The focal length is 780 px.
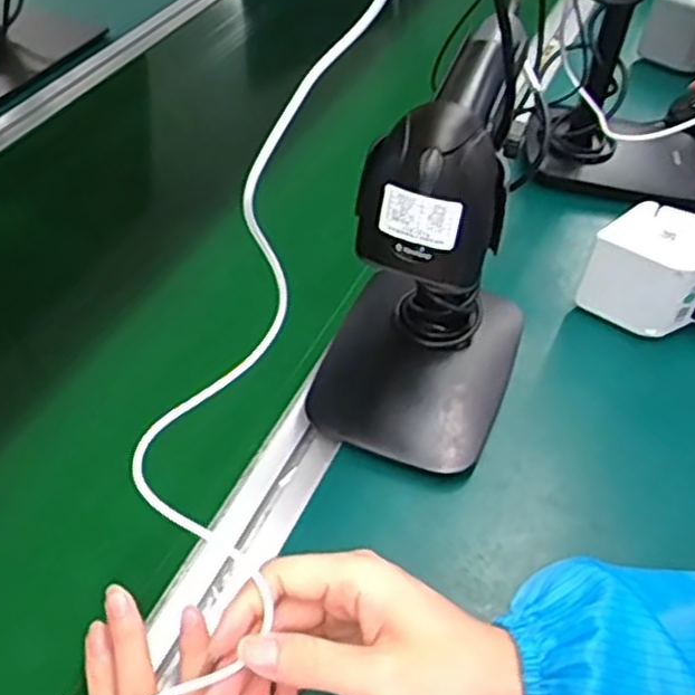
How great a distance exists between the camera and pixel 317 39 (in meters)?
1.787

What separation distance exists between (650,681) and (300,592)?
0.157 meters

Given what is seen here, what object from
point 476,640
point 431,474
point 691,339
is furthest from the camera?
point 691,339

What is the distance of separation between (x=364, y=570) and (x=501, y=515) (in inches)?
6.00

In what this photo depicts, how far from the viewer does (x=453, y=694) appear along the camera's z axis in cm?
34.2

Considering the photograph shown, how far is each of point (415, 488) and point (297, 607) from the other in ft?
0.463

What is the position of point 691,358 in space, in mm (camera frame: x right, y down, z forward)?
(254, 7, 595)

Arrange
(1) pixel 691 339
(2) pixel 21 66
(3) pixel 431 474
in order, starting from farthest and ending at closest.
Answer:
(2) pixel 21 66 > (1) pixel 691 339 > (3) pixel 431 474

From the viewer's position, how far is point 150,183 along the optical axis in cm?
120.4

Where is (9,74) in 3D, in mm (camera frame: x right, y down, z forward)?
(-389, -314, 858)

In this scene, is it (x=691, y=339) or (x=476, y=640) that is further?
(x=691, y=339)

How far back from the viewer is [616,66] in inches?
28.01

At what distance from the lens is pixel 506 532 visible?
1.590 feet

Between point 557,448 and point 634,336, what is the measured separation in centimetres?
13.3

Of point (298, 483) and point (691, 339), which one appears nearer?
point (298, 483)

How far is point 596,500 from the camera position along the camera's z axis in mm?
508

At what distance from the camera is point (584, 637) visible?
1.162 ft

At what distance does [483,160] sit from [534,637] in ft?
0.735

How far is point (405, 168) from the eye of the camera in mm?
372

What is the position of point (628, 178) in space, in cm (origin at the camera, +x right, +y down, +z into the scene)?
(26.1, -15.8, 73.4)

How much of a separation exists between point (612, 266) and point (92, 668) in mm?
435

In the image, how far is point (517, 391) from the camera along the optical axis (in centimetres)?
54.9
